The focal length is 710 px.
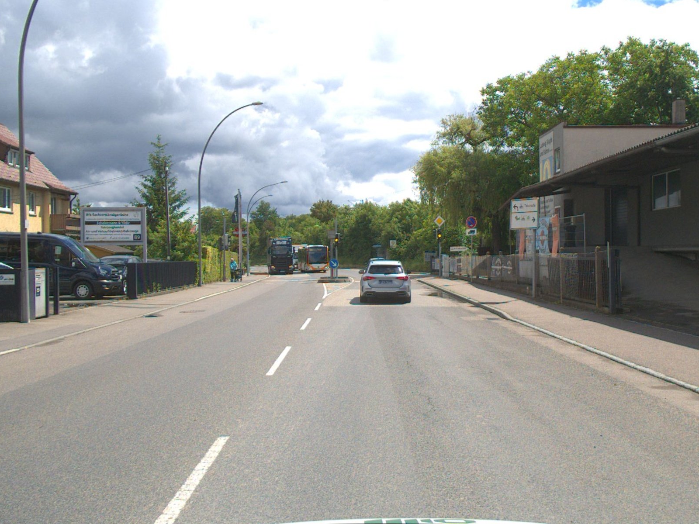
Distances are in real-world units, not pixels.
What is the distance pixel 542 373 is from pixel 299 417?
4.21 m

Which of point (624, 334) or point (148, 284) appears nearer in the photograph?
point (624, 334)

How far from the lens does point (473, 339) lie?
13888mm

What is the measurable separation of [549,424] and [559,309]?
1334cm

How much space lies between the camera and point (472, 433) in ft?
20.9

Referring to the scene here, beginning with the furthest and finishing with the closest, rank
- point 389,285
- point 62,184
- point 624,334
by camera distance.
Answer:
point 62,184 > point 389,285 > point 624,334

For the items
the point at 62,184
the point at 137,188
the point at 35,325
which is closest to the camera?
the point at 35,325

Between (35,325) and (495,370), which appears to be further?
(35,325)

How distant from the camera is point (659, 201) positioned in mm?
26169

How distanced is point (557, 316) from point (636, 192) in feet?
42.2

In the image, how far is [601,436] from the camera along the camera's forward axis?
6271 mm

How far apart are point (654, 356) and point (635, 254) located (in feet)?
50.0

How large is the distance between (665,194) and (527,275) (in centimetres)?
600

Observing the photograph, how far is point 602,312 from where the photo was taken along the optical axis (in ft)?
58.2

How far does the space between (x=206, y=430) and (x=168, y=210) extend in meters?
34.6

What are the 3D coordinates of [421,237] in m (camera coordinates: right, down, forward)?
(8.03, -2.64, 78.51)

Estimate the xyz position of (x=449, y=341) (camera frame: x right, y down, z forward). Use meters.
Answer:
(1.94, 1.47, 13.58)

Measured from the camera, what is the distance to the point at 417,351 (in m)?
12.0

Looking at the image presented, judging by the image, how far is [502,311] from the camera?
65.3 feet

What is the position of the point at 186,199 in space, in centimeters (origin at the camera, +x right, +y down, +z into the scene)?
(-1111, -405, 4883)

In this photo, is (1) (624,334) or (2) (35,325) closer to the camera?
(1) (624,334)

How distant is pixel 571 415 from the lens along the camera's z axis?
279 inches

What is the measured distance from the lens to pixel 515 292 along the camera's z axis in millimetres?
26850
